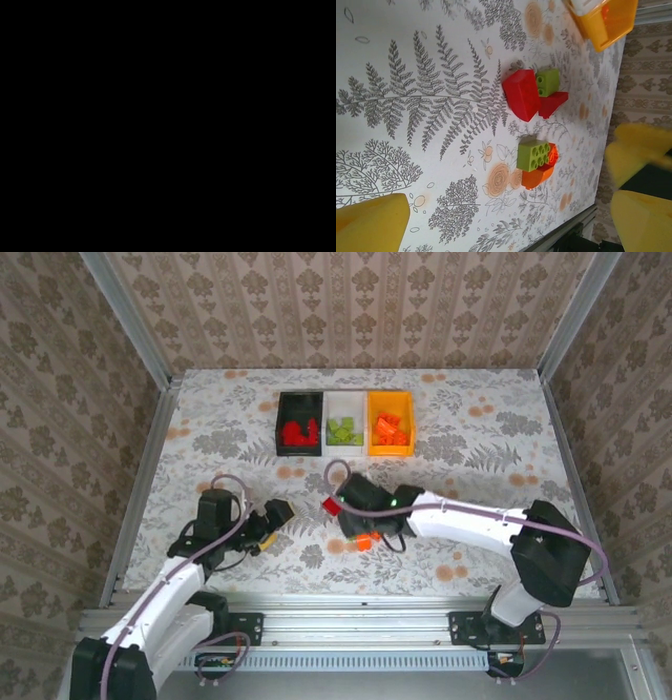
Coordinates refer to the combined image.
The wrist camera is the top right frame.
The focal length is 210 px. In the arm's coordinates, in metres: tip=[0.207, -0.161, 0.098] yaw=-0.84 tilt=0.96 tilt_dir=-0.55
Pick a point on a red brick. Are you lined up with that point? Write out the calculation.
Red brick: at (521, 94)
Spot straight below the gripper: (409, 161)
Offset right in the picture: about 0.106 m
Offset up in the picture: about 0.041 m
Picture right, in the arm's axes = (cos(yaw), sin(yaw)) = (cos(-0.84), sin(-0.84)) = (0.667, -0.745)
Picture up, in the arm's axes = (-sin(yaw), cos(yaw)) = (0.745, 0.667)
Move = offset right * picture right + offset up * picture up = 0.106 * (0.667, -0.745) + 0.041 * (0.745, 0.667) = (0.101, -0.052) m
New position = tip + move = (0.207, -0.161) + (0.101, -0.052) = (0.308, -0.213) m
Length of the move = sqrt(0.101^2 + (-0.052)^2) = 0.114 m
Lined up (within 0.02 m)? 0.114 >= 0.02, so no
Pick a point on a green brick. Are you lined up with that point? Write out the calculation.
Green brick: at (533, 154)
Spot straight below the gripper: (409, 161)
Offset right in the picture: about 0.144 m
Offset up in the picture: about -0.035 m, after correcting for the viewing angle (in raw pixels, the point is above the landing spot)
Picture right, in the arm's axes = (cos(yaw), sin(yaw)) = (cos(-0.84), sin(-0.84)) = (0.667, -0.745)
Picture up, in the arm's axes = (-sin(yaw), cos(yaw)) = (0.745, 0.667)
Move = offset right * picture right + offset up * picture up = 0.144 * (0.667, -0.745) + (-0.035) * (0.745, 0.667) = (0.070, -0.131) m
New position = tip + move = (0.207, -0.161) + (0.070, -0.131) = (0.277, -0.292) m
Length of the move = sqrt(0.070^2 + (-0.131)^2) = 0.149 m
Lined up (within 0.02 m)? 0.149 >= 0.02, so no
